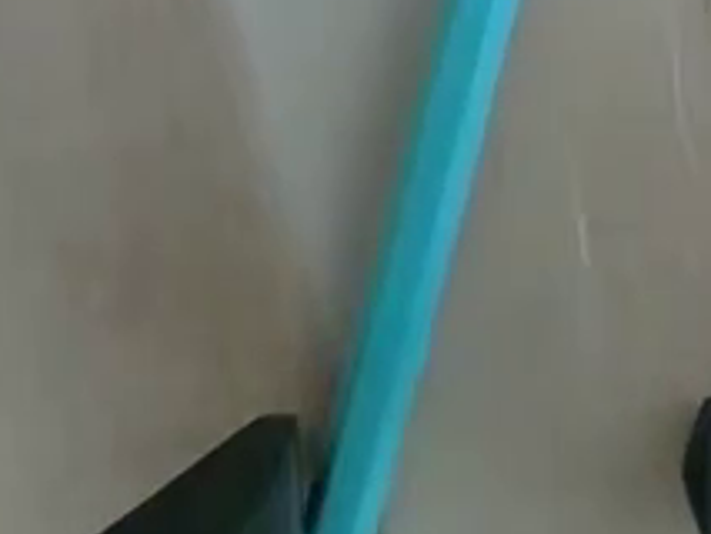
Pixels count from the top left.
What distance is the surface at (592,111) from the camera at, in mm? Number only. 88
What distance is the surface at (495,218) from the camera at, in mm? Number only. 90
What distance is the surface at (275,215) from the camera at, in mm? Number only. 93
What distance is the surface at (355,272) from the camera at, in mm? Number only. 93
